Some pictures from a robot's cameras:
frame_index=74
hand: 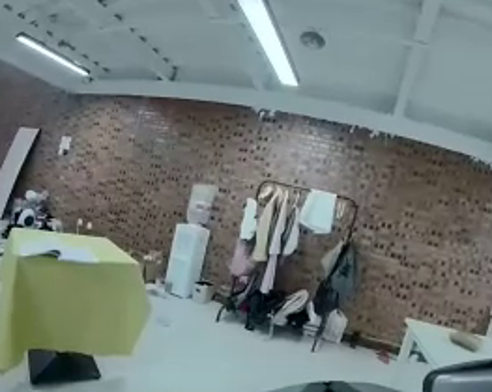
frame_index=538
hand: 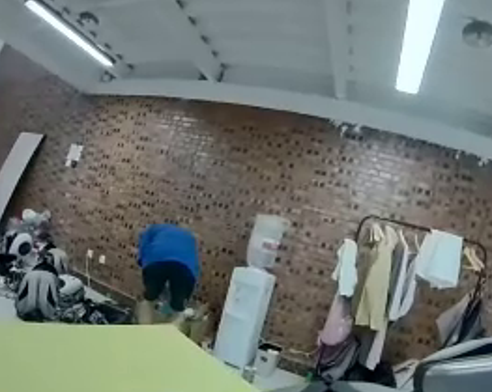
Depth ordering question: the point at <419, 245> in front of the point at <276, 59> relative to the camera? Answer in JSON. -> {"value": true}
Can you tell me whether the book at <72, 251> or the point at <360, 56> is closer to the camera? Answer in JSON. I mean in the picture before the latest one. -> {"value": "book at <72, 251>"}
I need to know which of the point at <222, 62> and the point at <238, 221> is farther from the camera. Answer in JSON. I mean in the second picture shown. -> {"value": "point at <222, 62>"}
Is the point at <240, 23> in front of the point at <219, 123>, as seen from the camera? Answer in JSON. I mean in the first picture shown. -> {"value": true}
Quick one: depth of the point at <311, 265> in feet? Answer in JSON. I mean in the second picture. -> {"value_ft": 8.0}
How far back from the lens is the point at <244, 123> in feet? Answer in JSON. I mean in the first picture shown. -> {"value_ft": 11.9}
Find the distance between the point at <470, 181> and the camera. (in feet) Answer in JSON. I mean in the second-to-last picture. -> {"value_ft": 8.3}
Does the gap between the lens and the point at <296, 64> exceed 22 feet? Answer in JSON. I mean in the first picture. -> {"value": false}
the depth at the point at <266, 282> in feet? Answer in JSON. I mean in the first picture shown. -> {"value_ft": 8.8}
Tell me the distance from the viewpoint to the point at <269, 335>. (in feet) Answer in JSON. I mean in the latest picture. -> {"value_ft": 7.8}
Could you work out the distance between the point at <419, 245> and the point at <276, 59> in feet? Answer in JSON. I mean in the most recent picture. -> {"value_ft": 7.6}
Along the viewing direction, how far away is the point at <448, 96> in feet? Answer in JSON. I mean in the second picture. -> {"value_ft": 7.3}
